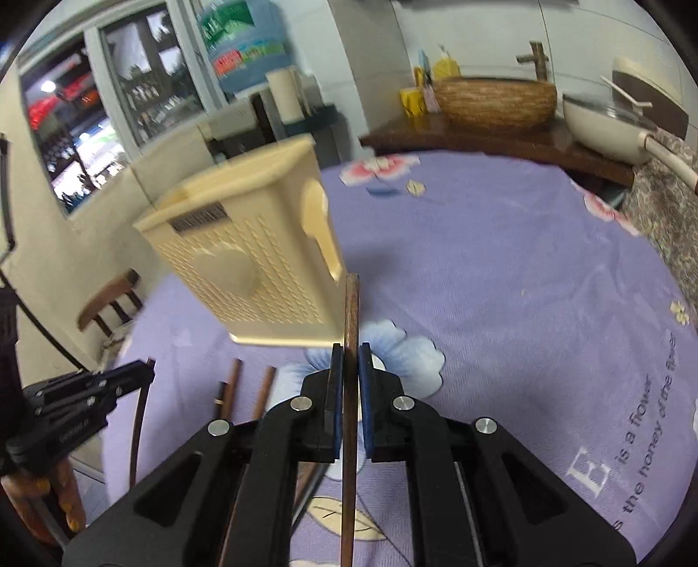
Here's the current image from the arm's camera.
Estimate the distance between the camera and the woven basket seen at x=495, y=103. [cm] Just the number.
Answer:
46.3
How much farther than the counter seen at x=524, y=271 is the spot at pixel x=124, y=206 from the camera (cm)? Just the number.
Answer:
44.4
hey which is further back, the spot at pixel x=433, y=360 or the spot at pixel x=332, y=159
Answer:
spot at pixel x=332, y=159
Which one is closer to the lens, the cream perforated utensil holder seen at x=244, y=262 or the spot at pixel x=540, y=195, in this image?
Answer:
cream perforated utensil holder seen at x=244, y=262
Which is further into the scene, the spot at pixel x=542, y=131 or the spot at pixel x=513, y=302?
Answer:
spot at pixel x=542, y=131
